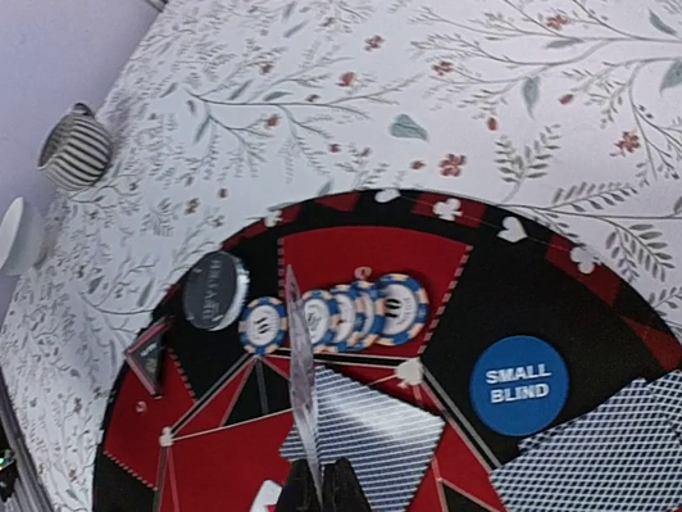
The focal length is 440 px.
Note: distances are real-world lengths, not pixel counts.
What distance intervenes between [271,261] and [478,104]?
17.5cm

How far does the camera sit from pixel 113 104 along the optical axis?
579mm

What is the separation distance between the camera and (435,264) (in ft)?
0.78

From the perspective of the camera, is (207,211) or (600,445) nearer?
(600,445)

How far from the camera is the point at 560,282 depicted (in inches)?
7.86

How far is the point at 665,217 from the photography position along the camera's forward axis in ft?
0.59

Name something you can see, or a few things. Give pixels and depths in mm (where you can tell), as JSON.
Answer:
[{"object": "held card", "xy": [303, 371]}, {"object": "blue small-blind disc", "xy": [519, 386], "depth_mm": 192}]

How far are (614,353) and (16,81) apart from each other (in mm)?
812

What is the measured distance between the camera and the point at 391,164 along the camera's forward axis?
27.8 centimetres

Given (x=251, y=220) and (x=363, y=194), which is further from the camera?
(x=251, y=220)

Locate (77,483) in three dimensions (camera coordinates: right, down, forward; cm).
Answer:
(-26.7, 23.6, 35.0)

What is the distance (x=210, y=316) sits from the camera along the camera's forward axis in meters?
0.30

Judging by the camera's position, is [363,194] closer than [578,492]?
No

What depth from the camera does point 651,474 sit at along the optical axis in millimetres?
144

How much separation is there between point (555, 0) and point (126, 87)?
22.89 inches

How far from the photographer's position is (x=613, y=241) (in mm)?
193

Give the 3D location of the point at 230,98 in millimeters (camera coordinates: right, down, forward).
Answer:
(-108, -156, 402)

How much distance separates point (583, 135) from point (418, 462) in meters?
0.20
